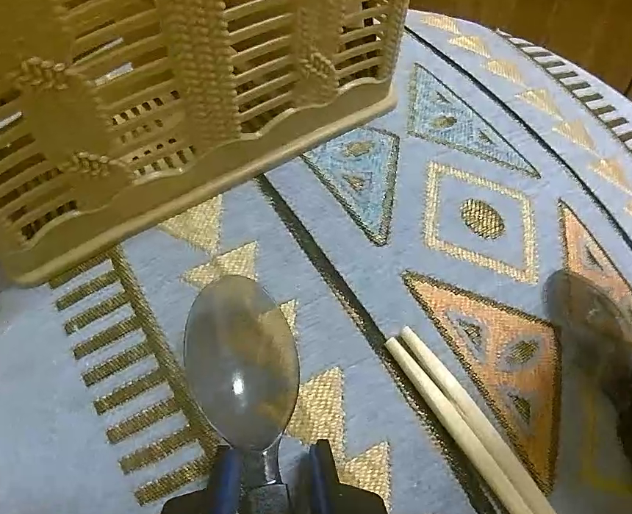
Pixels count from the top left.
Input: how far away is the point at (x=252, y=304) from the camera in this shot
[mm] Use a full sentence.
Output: From the lens, the point at (x=252, y=304) is about 142 mm away.
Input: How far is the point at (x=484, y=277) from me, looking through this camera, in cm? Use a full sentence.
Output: The distance between the lens and the point at (x=484, y=277) is 15.8 cm.
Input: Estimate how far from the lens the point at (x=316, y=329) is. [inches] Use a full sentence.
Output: The estimated depth of the point at (x=316, y=329) from the camera is 5.7 in.
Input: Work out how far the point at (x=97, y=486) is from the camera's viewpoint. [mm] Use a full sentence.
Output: The point at (x=97, y=486) lies at roughly 114 mm from the camera.
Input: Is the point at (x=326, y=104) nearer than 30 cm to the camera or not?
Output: yep
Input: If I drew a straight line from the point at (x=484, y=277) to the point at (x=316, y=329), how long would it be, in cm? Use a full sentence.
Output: The straight-line distance between the point at (x=484, y=277) and the point at (x=316, y=329) is 6.6 cm.
